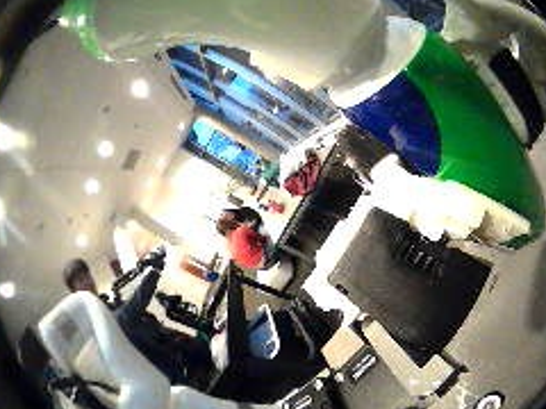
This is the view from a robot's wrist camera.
Q: Checking: how far is the point at [208, 173] from my camera right now?
A: 19.8 ft
Q: Of the point at [303, 276] and the point at [235, 337], which lies nearer to the camera?
A: the point at [235, 337]
Q: Depth to the point at [319, 155], please.
A: 4.9 ft
